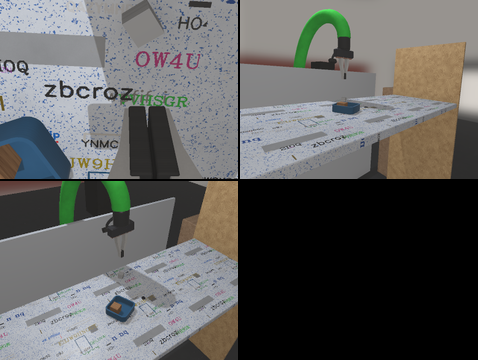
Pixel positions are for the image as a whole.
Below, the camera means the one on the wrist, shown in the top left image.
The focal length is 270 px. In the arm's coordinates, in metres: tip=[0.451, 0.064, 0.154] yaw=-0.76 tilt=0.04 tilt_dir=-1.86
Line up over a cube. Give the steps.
Cube: pixel (142, 24)
Where the gripper would land: (134, 31)
Error right in the picture ≈ 0.007 m
Error up in the picture ≈ 0.008 m
Picture right, in the arm's axes = (cos(yaw), sin(yaw)) = (cos(-0.76), sin(-0.76)) = (0.725, -0.689)
Picture up, in the arm's axes = (-sin(yaw), cos(yaw)) = (0.689, 0.725)
Move = error right × picture right + error up × picture up = 0.007 × (0.725, -0.689) + 0.008 × (0.689, 0.725) = (0.011, 0.001) m
New position = tip + move = (0.451, 0.064) + (0.011, 0.001) = (0.462, 0.065) m
Length of the move = √(0.011² + 0.001²) = 0.011 m
Lined up before the move (within 0.02 m)? 0.011 < 0.02, so yes
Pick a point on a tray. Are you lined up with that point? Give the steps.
Tray: pixel (30, 160)
Where the gripper would land: (134, 31)
Error right in the picture ≈ -0.126 m
Error up in the picture ≈ -0.182 m
Picture right, in the arm's axes = (cos(yaw), sin(yaw)) = (cos(-0.76), sin(-0.76)) = (0.725, -0.689)
Picture up, in the arm's axes = (-sin(yaw), cos(yaw)) = (0.689, 0.725)
Move = error right × picture right + error up × picture up = -0.126 × (0.725, -0.689) + (-0.182) × (0.689, 0.725) = (-0.217, -0.045) m
New position = tip + move = (0.451, 0.064) + (-0.217, -0.045) = (0.234, 0.019) m
Length of the move = √((-0.217)² + (-0.045)²) = 0.222 m
Lined up (within 0.02 m)? 0.222 ≥ 0.02, so no
